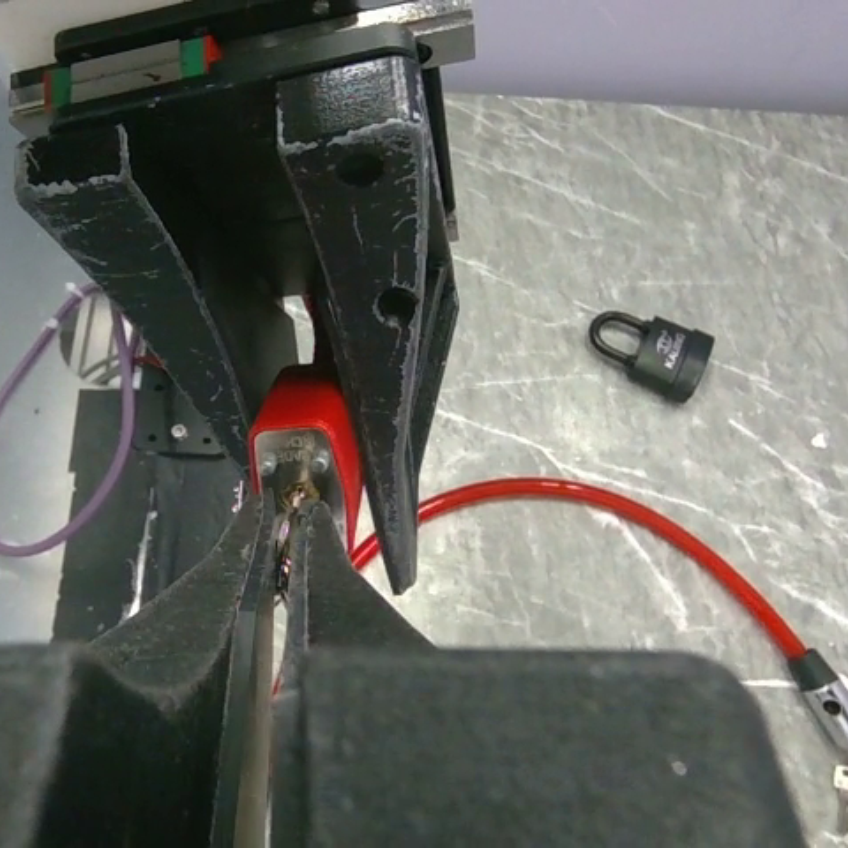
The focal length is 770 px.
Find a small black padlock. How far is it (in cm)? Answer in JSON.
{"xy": [666, 363], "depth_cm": 57.6}
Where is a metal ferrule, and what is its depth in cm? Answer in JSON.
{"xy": [838, 714], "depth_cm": 49.4}
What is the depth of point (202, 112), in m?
0.123
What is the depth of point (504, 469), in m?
0.570
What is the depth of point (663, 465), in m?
0.574
